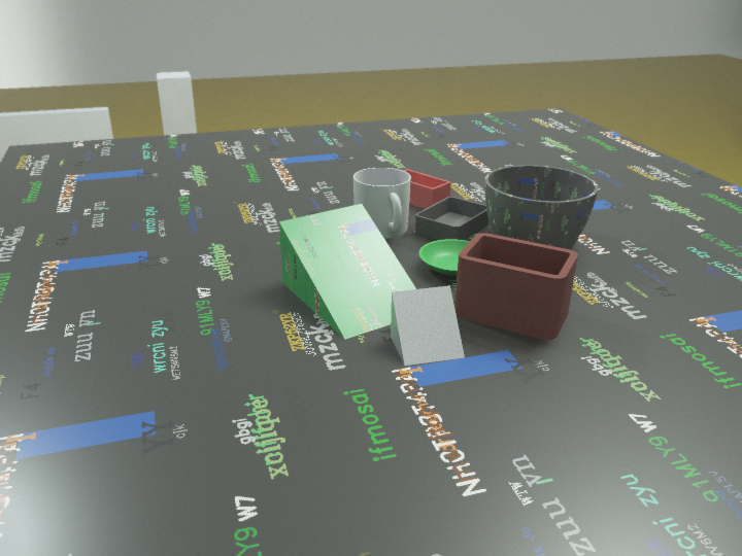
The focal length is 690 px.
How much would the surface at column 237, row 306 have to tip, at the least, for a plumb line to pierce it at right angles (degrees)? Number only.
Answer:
0
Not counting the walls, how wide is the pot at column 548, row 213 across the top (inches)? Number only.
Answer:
5.2
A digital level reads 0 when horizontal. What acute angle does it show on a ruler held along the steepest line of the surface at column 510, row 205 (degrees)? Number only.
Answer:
85
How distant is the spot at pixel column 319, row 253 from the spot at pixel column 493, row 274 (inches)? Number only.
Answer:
7.4
